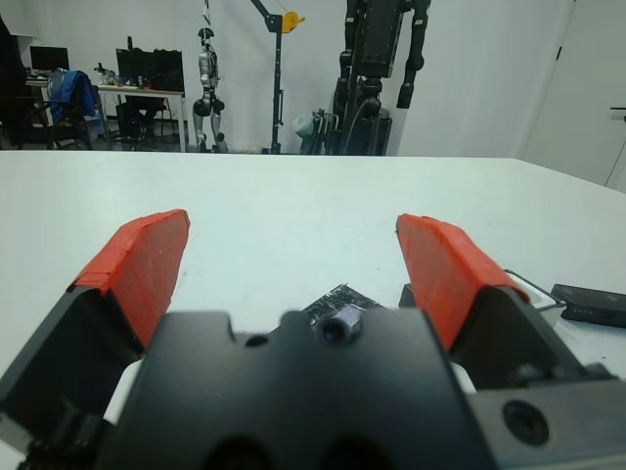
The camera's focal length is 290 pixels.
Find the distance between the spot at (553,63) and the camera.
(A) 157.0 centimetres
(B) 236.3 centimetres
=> B
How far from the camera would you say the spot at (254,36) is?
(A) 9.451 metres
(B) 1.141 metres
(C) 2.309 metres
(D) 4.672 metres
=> C
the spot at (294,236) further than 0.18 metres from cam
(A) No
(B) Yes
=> B
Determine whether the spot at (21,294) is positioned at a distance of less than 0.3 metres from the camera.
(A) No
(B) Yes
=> B
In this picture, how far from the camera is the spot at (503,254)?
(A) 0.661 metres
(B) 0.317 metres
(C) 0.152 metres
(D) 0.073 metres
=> B
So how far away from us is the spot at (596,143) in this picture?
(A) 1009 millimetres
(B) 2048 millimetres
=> B
